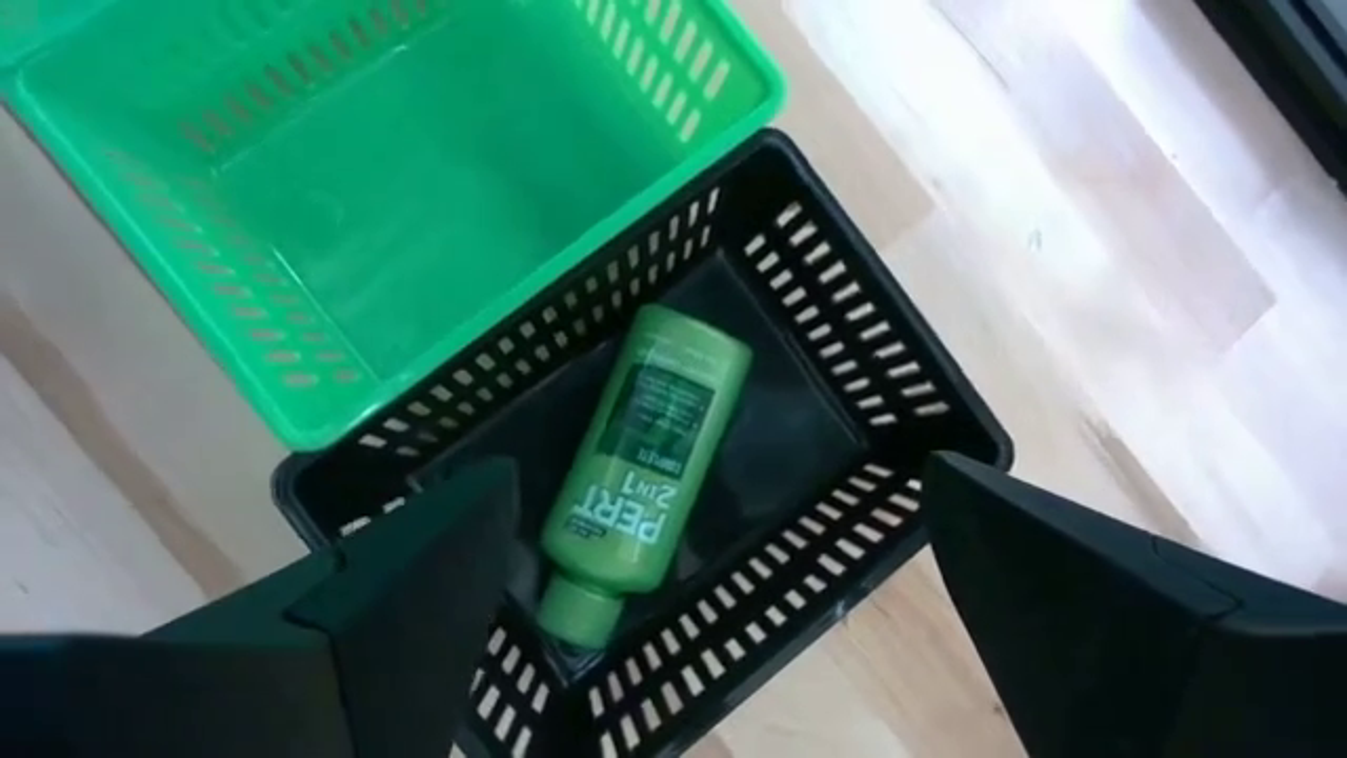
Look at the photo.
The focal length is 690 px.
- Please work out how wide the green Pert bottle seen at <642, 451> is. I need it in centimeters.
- Best guess: 3.6 centimeters.
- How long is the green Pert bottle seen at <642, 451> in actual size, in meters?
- It's 0.099 meters long.
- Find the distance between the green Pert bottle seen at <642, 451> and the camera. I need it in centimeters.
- It's about 19.6 centimeters away.
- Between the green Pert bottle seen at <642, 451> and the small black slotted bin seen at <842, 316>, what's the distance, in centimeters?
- My estimate is 7.1 centimeters.
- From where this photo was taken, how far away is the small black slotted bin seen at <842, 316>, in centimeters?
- Estimated at 20.3 centimeters.
